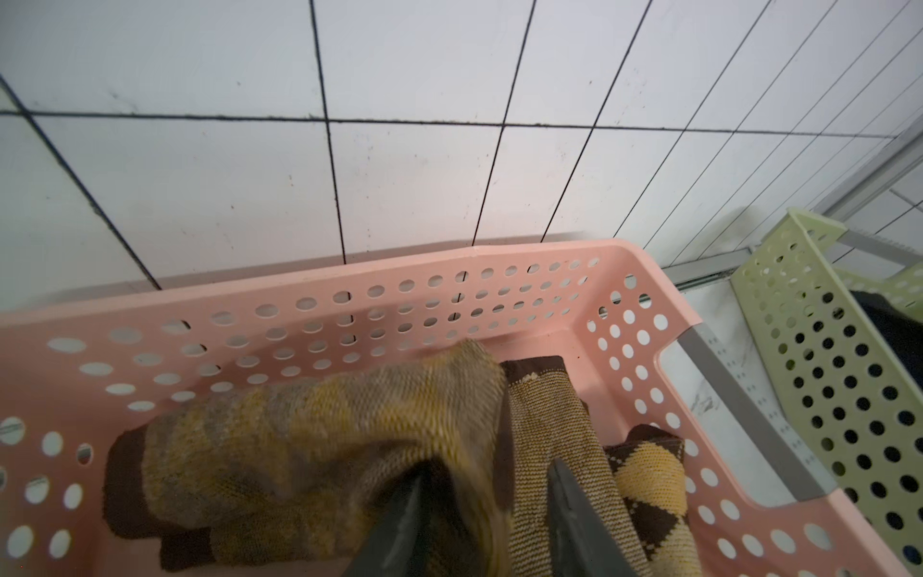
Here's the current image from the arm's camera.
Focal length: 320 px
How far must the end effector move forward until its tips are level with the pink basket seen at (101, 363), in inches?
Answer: 1.4
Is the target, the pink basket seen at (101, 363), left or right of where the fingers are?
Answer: left
